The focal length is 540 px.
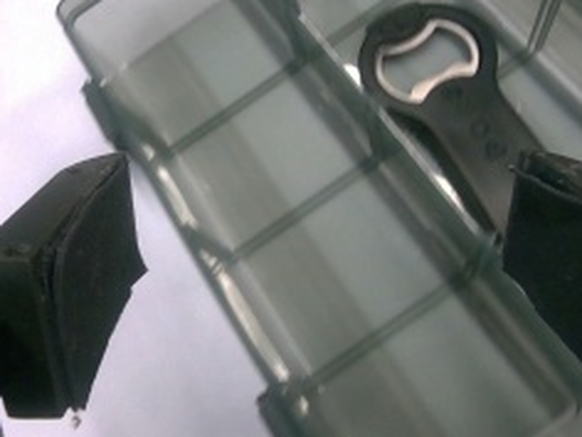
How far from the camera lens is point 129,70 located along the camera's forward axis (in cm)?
21.8

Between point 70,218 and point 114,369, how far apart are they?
0.124m

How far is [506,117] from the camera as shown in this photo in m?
0.171

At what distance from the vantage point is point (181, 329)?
18.7 cm

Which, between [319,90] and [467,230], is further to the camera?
[319,90]

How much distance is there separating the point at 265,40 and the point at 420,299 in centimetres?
11.4

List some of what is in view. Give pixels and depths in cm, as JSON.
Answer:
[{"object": "black bottle opener", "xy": [474, 137], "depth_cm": 17.0}, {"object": "box", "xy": [279, 272], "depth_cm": 18.4}]

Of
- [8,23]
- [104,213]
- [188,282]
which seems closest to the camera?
[104,213]

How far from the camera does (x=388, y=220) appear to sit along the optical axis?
18.1 centimetres

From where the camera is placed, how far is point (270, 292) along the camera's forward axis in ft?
0.601

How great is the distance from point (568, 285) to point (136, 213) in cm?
15.4

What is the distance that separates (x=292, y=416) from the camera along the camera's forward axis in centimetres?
17.1

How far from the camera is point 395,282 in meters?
0.175

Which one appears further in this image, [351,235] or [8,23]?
[8,23]

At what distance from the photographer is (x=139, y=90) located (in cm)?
21.4

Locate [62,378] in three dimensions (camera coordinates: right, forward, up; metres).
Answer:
(-0.032, 0.075, -0.022)

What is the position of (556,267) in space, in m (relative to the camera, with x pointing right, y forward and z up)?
(0.043, 0.089, -0.008)

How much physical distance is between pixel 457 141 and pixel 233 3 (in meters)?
0.109
